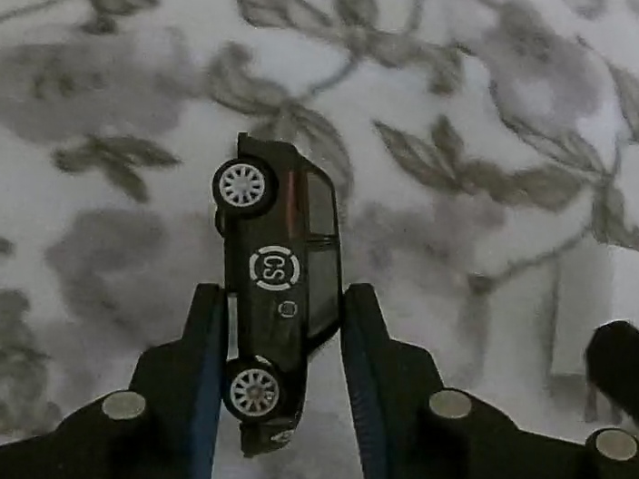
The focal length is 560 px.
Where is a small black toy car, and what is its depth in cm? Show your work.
Position in the image: (272, 196)
Edges: (272, 142), (288, 442)
Size in the image = sqrt((288 - 272)**2 + (442 - 142)**2) = 300 px
True size ~ 7.0 cm
Depth = focal length * true size / size in the image = 560 * 7.0 / 300 = 13.1 cm
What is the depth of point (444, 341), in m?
0.159
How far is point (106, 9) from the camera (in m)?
0.181
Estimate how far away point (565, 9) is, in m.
0.225
